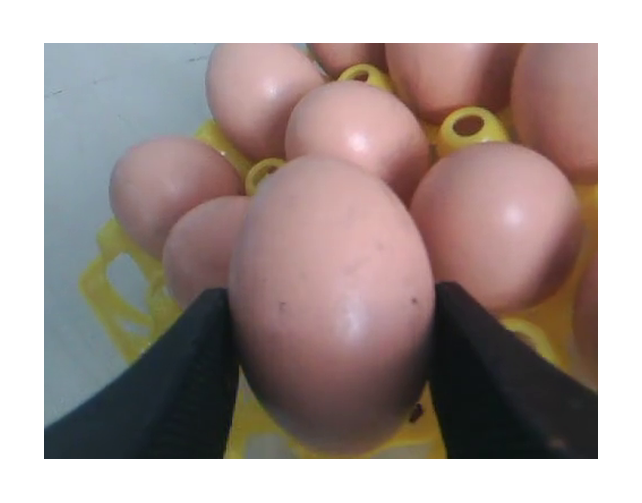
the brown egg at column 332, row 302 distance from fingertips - 29 mm
